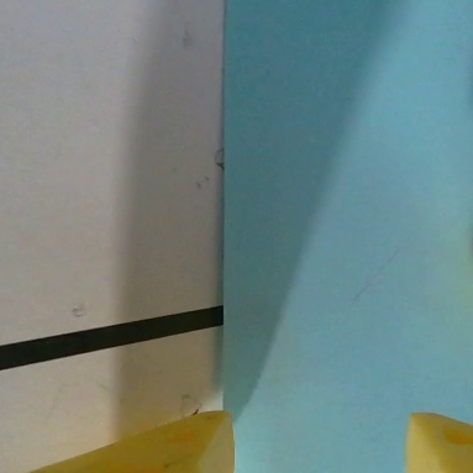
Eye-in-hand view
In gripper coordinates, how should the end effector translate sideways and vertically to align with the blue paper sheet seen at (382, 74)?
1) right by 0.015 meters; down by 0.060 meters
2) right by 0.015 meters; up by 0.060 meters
2
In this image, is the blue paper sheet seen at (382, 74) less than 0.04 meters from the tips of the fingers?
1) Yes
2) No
2
